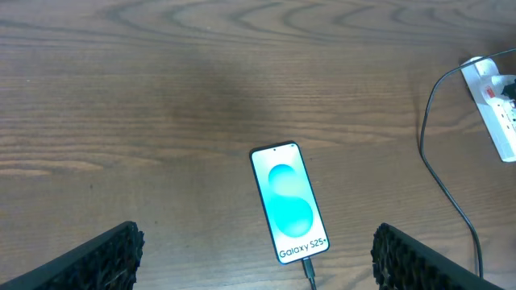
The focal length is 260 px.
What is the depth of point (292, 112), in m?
0.419
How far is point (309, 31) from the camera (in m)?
0.479
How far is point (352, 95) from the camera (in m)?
0.453
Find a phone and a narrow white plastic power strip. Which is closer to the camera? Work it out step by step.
Phone: at (291, 209), depth ≈ 36.2 cm
Narrow white plastic power strip: at (498, 113), depth ≈ 47.0 cm
Compare the depths: 36.2 < 47.0
Closer to the camera: phone
